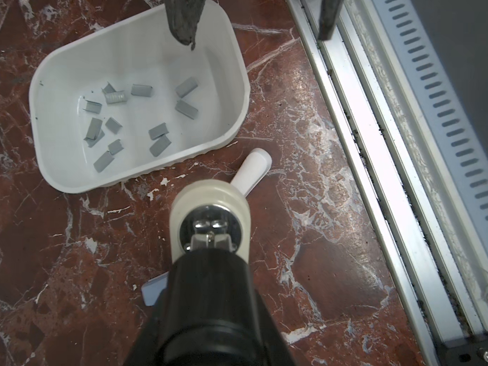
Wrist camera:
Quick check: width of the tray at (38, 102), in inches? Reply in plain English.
Measured across, the tray at (38, 102) comes to 6.7 inches.
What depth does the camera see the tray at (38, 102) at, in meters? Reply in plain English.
From the lens, the tray at (38, 102) is about 0.285 meters away.
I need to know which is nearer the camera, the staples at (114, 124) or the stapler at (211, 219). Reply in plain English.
Of the staples at (114, 124) and the stapler at (211, 219), nearest the camera position is the stapler.
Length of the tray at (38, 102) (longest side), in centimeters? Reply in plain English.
At its longest, the tray at (38, 102) measures roughly 24.8 centimeters.
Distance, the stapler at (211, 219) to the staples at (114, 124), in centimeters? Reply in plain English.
The vector from the stapler at (211, 219) to the staples at (114, 124) has a length of 27.4 centimeters.
